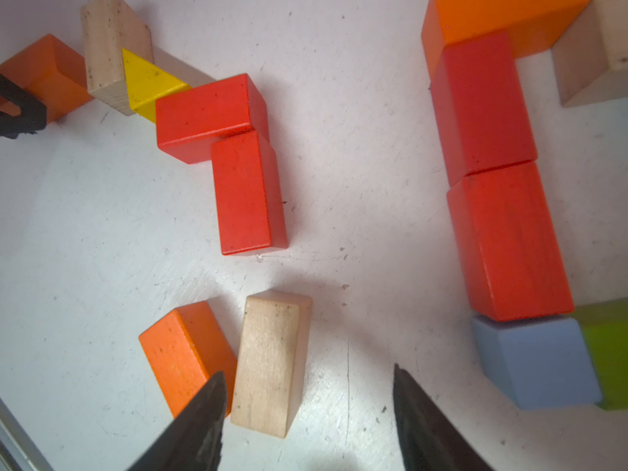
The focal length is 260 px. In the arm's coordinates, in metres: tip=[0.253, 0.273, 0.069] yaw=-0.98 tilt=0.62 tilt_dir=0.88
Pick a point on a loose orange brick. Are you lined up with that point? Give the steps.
Loose orange brick: at (186, 359)
Going straight down, the gripper lands at: (335, 343)
Offset right in the picture ≈ -0.077 m
Offset up in the picture ≈ -0.006 m
Picture right, in the arm's axes = (cos(yaw), sin(yaw)) = (cos(-0.98), sin(-0.98)) = (0.557, -0.830)
Picture up, in the arm's axes = (-sin(yaw), cos(yaw)) = (0.830, 0.557)
Move = offset right × picture right + offset up × picture up = -0.077 × (0.557, -0.830) + (-0.006) × (0.830, 0.557) = (-0.048, 0.061) m
Goal = tip + move = (0.253, 0.273) + (-0.048, 0.061) = (0.205, 0.334) m
Length of the move = √((-0.048)² + 0.061²) = 0.078 m
Lined up (within 0.02 m)? 0.078 ≥ 0.02, so no
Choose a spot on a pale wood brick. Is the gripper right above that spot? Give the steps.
Pale wood brick: at (271, 363)
Going straight down, the gripper lands at: (335, 343)
Offset right in the picture ≈ -0.029 m
Offset up in the picture ≈ -0.004 m
Picture right, in the arm's axes = (cos(yaw), sin(yaw)) = (cos(-0.98), sin(-0.98)) = (0.557, -0.830)
Picture up, in the arm's axes = (-sin(yaw), cos(yaw)) = (0.830, 0.557)
Move = offset right × picture right + offset up × picture up = -0.029 × (0.557, -0.830) + (-0.004) × (0.830, 0.557) = (-0.019, 0.022) m
Goal = tip + move = (0.253, 0.273) + (-0.019, 0.022) = (0.234, 0.295) m
Length of the move = √((-0.019)² + 0.022²) = 0.029 m
Lined up (within 0.02 m)? 0.029 ≥ 0.02, so no
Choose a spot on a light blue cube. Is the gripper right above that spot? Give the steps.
Light blue cube: at (536, 359)
Going straight down, the gripper lands at: (335, 343)
Offset right in the picture ≈ 0.085 m
Offset up in the picture ≈ 0.007 m, ignoring height (the point only appears below the landing spot because of the viewpoint)
Picture right, in the arm's axes = (cos(yaw), sin(yaw)) = (cos(-0.98), sin(-0.98)) = (0.557, -0.830)
Picture up, in the arm's axes = (-sin(yaw), cos(yaw)) = (0.830, 0.557)
Move = offset right × picture right + offset up × picture up = 0.085 × (0.557, -0.830) + 0.007 × (0.830, 0.557) = (0.053, -0.067) m
Goal = tip + move = (0.253, 0.273) + (0.053, -0.067) = (0.306, 0.206) m
Length of the move = √(0.053² + (-0.067)²) = 0.085 m
Lined up (within 0.02 m)? 0.085 ≥ 0.02, so no
